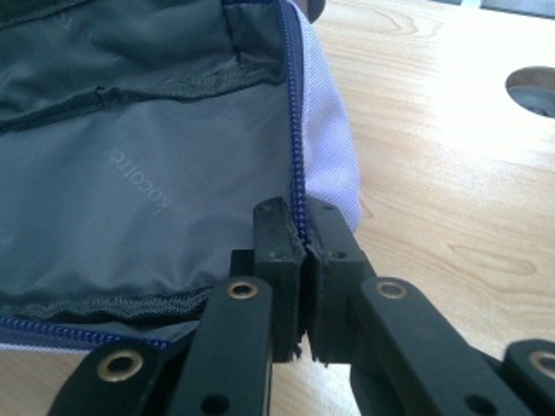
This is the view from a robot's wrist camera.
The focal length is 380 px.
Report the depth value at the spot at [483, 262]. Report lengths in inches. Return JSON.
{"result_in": 6.9}
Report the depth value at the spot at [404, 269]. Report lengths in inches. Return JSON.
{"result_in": 6.9}
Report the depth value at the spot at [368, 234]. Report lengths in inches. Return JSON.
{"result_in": 7.3}
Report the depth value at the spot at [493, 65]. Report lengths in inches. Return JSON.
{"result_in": 10.0}
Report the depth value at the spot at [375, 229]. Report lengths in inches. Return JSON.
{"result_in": 7.4}
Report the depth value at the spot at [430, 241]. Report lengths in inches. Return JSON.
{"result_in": 7.2}
